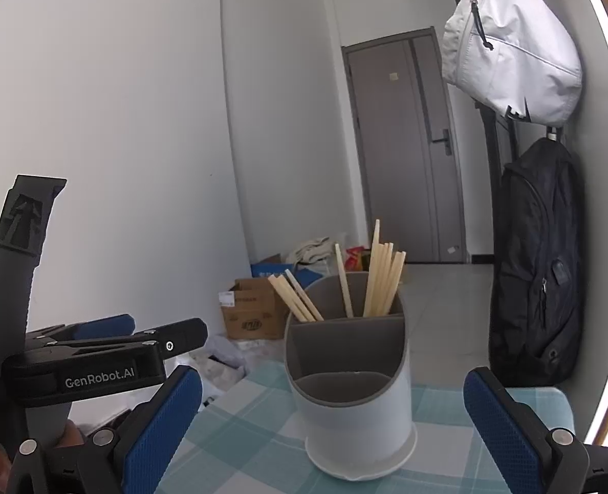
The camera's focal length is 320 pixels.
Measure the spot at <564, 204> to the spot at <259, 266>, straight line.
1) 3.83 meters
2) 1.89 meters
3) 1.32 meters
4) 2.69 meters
3)
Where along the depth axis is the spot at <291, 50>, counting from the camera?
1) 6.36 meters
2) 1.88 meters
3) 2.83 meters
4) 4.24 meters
2)
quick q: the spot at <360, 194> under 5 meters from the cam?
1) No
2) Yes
2)
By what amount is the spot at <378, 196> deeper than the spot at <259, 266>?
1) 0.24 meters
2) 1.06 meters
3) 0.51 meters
2)
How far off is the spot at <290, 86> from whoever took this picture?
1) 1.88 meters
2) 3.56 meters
1)
